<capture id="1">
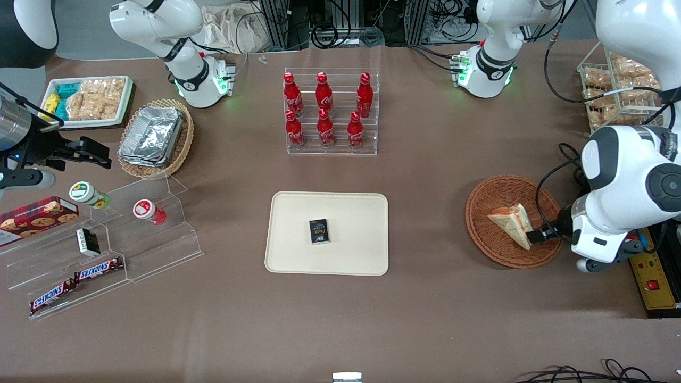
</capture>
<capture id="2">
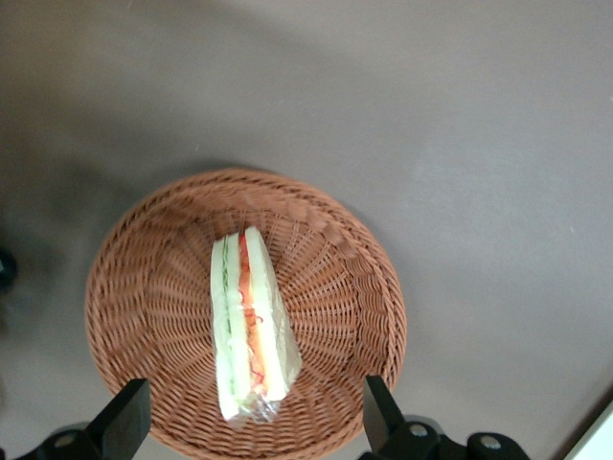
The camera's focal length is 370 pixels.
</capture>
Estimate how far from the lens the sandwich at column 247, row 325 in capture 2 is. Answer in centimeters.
28.5 centimeters
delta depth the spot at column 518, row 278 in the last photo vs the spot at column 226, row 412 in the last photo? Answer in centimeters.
10.5 centimeters
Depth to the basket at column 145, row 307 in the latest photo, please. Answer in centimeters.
37.6 centimeters
